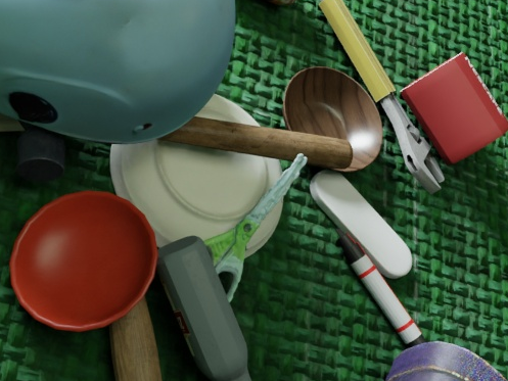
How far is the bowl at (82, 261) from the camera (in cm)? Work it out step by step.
Edge pixels: (9, 261), (157, 261)
Physical span across the view: about 12.2 cm
Span in the image = 157 - 9 = 148 px
Focal length: about 940 px
Distance = focal length * physical span / span in the image = 940 * 12.2 / 148 = 77.5 cm
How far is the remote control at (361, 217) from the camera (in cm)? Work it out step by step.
Edge pixels: (315, 174), (408, 273)
Physical span across the view: about 13.9 cm
Span in the image = sqrt((408 - 315)^2 + (273 - 174)^2) = 136 px
Distance = focal length * physical span / span in the image = 940 * 13.9 / 136 = 96.1 cm
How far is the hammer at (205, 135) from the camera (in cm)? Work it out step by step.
Edge pixels: (19, 156), (348, 141)
Physical span across the view: about 29.9 cm
Span in the image = sqrt((348 - 19)^2 + (156 - 141)^2) = 329 px
Distance = focal length * physical span / span in the image = 940 * 29.9 / 329 = 85.4 cm
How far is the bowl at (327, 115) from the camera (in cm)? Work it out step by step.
Edge pixels: (334, 68), (334, 170)
Physical span across the view: about 10.5 cm
Span in the image = 170 - 68 = 102 px
Distance = focal length * physical span / span in the image = 940 * 10.5 / 102 = 96.8 cm
